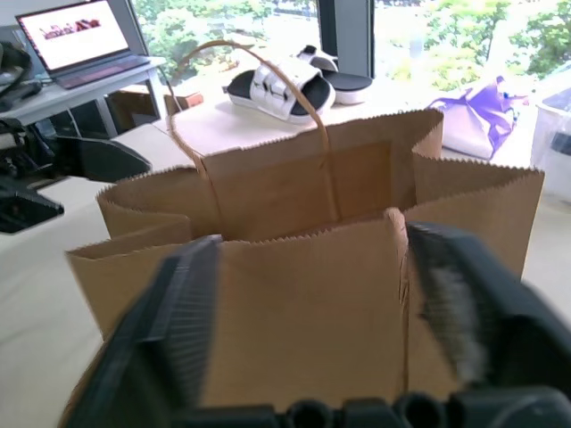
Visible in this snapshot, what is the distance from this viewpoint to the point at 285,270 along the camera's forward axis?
0.120 metres

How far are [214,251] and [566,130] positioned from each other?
0.348 m

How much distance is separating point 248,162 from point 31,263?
313 mm

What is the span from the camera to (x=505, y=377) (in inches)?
2.62

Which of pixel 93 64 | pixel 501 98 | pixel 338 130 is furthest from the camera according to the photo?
pixel 93 64

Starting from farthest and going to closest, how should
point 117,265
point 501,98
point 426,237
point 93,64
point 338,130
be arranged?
point 93,64 → point 501,98 → point 338,130 → point 117,265 → point 426,237

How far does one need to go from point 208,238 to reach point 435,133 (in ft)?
0.471

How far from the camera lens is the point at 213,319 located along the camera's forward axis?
0.089 m

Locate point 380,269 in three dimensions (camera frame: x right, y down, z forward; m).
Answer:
(0.033, 0.019, 0.118)

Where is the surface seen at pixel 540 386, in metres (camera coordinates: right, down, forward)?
(0.043, 0.029, 0.058)

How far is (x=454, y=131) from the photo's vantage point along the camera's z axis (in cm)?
41.4

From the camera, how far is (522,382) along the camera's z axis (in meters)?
0.064

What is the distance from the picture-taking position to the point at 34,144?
0.230 metres

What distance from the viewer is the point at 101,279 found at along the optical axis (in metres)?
0.136

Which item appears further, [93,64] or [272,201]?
[93,64]

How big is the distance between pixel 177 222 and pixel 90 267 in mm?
39

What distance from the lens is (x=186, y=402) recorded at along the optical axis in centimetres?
7.1

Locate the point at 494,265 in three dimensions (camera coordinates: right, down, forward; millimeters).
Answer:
(44, 11, 72)

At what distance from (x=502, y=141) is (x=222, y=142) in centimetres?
38.6

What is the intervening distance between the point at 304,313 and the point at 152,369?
2.71 inches

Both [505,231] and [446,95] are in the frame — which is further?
[446,95]

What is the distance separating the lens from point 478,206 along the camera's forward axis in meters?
0.130

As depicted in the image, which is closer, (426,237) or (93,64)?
(426,237)
